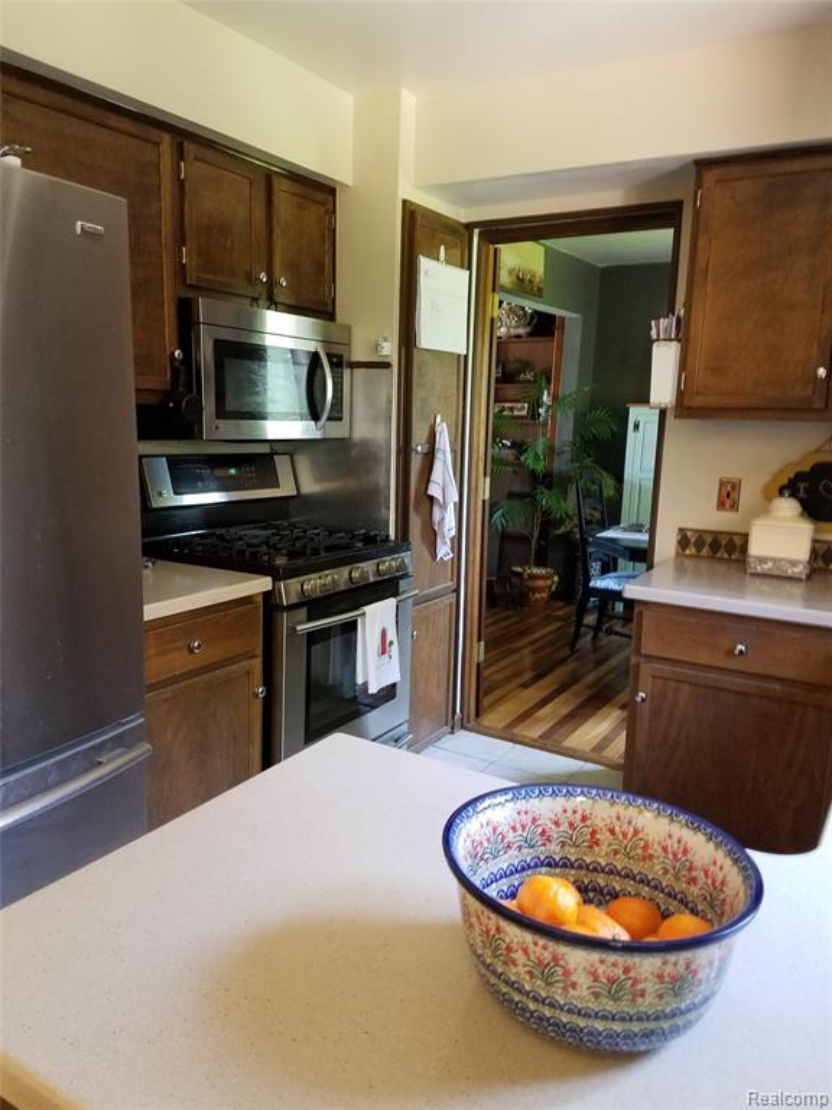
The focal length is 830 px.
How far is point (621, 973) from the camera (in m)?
0.70
